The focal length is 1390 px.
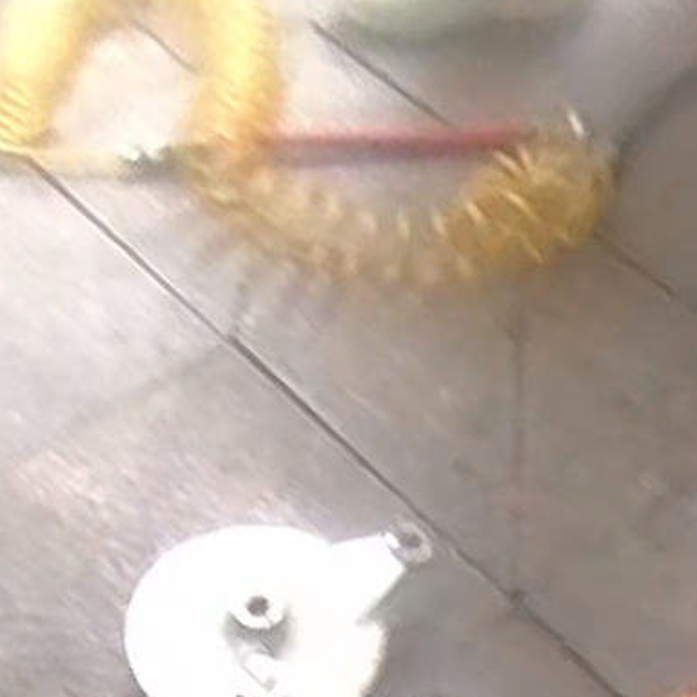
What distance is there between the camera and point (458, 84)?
1282mm

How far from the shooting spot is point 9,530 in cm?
89.5

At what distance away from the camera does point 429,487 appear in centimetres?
92.5

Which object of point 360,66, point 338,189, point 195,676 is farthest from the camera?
point 360,66

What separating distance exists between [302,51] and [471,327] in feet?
1.19

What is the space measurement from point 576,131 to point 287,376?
36.2 centimetres

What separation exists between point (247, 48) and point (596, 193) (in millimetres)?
347

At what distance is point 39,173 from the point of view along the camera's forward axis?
1.16 meters

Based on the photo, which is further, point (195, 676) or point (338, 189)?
point (338, 189)

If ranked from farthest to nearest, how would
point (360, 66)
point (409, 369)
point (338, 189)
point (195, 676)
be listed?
point (360, 66) > point (338, 189) > point (409, 369) > point (195, 676)

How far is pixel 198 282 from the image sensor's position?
1.06 metres

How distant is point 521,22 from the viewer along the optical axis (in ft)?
4.16

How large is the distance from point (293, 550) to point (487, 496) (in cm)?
16.0

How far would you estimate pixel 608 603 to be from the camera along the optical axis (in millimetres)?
869

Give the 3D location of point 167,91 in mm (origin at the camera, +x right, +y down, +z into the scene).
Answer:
(-154, -219, 1216)

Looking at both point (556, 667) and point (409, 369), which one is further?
point (409, 369)

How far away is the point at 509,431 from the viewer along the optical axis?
3.157 ft

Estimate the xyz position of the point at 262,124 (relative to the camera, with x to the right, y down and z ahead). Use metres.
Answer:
(-0.072, -0.186, 1.182)

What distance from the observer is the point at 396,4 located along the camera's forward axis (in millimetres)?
1246

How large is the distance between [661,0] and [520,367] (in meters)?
0.46

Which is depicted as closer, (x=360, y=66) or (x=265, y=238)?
(x=265, y=238)

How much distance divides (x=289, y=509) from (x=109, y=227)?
316 millimetres

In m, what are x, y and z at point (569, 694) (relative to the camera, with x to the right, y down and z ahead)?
(0.132, 0.206, 0.814)
